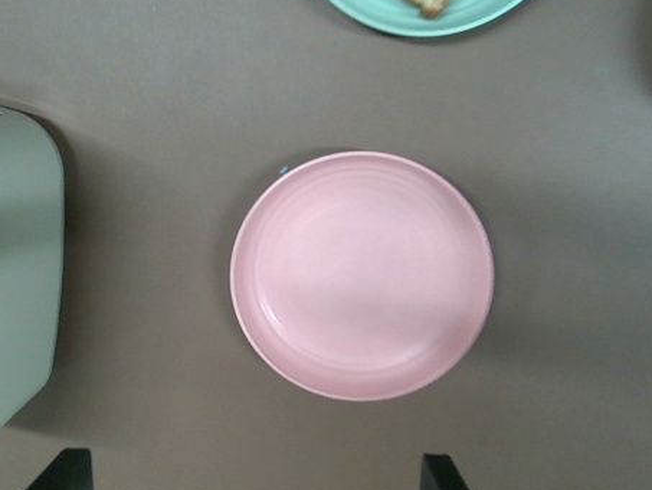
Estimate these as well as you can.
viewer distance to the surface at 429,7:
0.382 m.
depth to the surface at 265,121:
0.422 m.
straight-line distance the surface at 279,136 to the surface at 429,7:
0.135 m.
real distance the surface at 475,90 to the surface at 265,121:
0.154 m.
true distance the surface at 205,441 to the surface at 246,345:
0.103 m.
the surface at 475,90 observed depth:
0.413 m.
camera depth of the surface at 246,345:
0.465 m.
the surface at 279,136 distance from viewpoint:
0.424 m.
